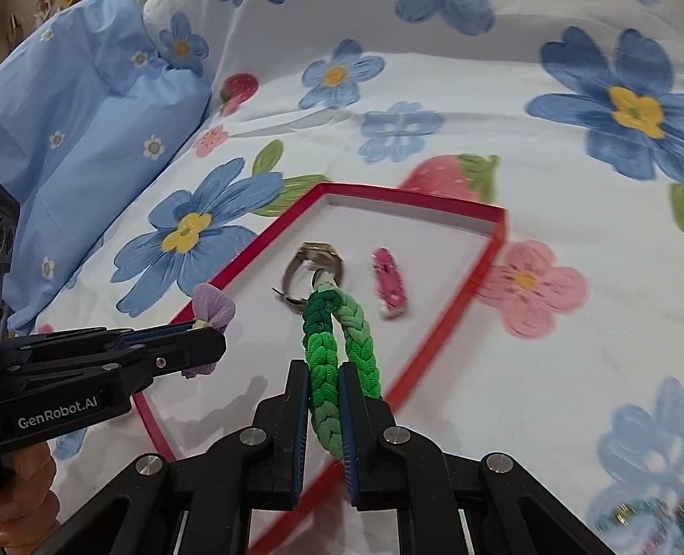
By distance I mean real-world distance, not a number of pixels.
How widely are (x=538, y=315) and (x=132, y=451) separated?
0.31 metres

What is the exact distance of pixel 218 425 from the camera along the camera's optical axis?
0.22 meters

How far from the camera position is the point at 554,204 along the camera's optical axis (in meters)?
0.24

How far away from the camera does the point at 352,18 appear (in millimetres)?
394

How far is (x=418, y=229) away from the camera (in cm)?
28.6

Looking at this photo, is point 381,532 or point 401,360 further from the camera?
point 401,360

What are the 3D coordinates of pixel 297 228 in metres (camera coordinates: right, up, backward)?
(-0.047, 0.051, -0.351)

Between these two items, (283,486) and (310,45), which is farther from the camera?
(310,45)

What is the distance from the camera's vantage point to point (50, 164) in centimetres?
52.5

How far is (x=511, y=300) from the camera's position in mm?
209

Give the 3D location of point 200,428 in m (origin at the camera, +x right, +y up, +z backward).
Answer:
(-0.106, -0.115, -0.224)

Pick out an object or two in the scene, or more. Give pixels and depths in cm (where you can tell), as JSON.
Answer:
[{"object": "blue pillow", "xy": [81, 125], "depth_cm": 55.8}, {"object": "pink hair clip", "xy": [389, 283], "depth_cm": 24.7}, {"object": "green braided hair tie", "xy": [329, 342]}, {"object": "metal watch", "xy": [312, 263], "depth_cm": 30.9}, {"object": "purple hair tie", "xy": [213, 310]}]

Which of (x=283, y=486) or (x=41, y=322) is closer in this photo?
(x=283, y=486)

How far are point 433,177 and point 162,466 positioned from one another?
323mm

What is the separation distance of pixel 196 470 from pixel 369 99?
1.525 ft

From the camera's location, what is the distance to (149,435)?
7.91 inches

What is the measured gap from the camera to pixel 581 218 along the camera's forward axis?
21.9 centimetres

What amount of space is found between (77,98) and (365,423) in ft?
3.01
